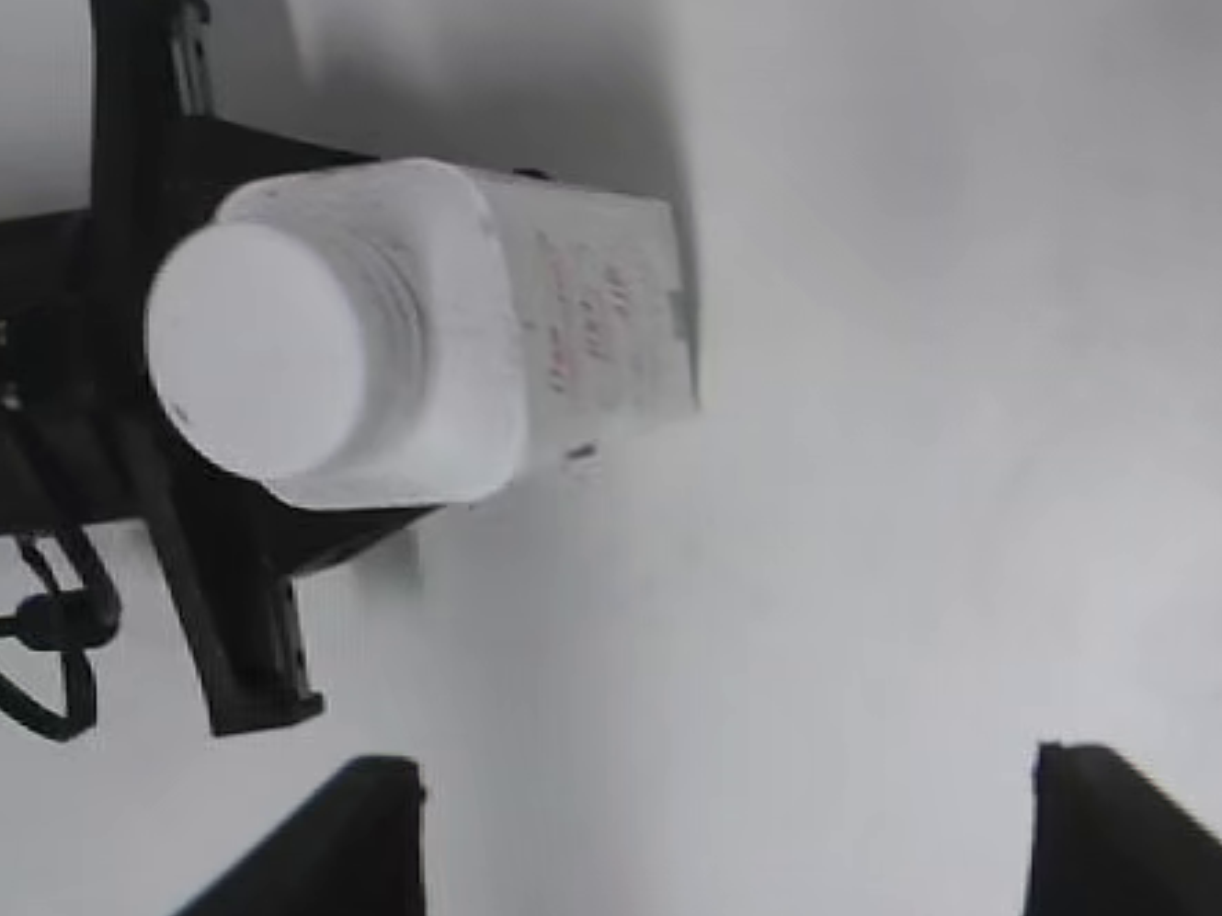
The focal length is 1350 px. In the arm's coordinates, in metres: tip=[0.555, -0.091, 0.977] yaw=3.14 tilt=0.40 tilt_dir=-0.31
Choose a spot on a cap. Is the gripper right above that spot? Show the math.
Cap: at (296, 332)
Where the gripper would land: (1049, 432)
Offset right in the picture ≈ -0.096 m
Offset up in the picture ≈ 0.032 m
Picture right, in the arm's axes = (cos(yaw), sin(yaw)) = (cos(3.14), sin(3.14)) = (-1.000, 0.002)
Picture up, in the arm's axes = (-sin(yaw), cos(yaw)) = (-0.002, -1.000)
Move = offset right · picture right + offset up · picture up = -0.096 · (-1.000, 0.002) + 0.032 · (-0.002, -1.000) = (0.096, -0.032) m
Goal = tip + move = (0.555, -0.091) + (0.096, -0.032) = (0.651, -0.123) m
Length of the move = √(0.096² + (-0.032)²) = 0.101 m
Lined up (within 0.02 m)? 0.101 ≥ 0.02, so no
